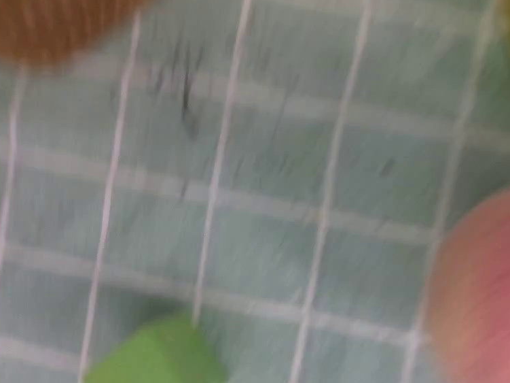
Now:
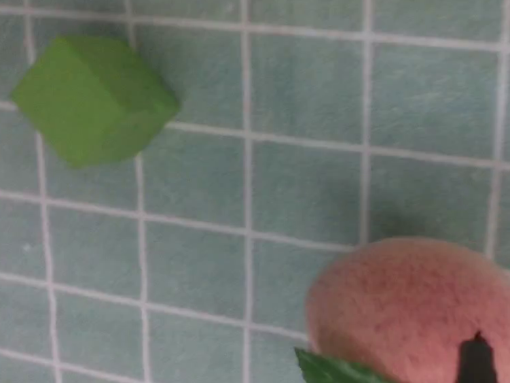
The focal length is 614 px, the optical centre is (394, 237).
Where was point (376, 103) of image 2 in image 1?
out of view
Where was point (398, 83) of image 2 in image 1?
[435, 382]
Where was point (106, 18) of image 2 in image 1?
[170, 294]
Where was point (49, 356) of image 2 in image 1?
out of view
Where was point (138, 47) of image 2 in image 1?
[197, 323]
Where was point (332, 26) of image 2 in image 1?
[380, 327]
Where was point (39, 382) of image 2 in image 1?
out of view
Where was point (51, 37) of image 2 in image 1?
[113, 302]
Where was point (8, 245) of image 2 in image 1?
out of view
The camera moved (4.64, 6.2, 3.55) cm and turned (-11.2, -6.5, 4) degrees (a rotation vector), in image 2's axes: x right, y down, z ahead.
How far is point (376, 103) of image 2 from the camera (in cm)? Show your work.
Match in image 1: out of view, so can't triangulate
Depth ≈ 22.3 cm
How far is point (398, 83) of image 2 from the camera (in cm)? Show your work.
Match in image 1: (435, 382)
Lens distortion: small
Without the rotation = (435, 382) rotated by (11.2, 6.5, -4) degrees = (510, 255)
Parallax in y = 255 - 83 = 172 px
Pixels from centre = 255 - 237 = 18 px
Depth = (focal length · move down - pixels from centre · move ahead) / parallax = (614 · 6.2 - 18 · 3.55) / 172 = (3806.8 - 63.9) / 172 = 3742.9 / 172 = 21.8 cm
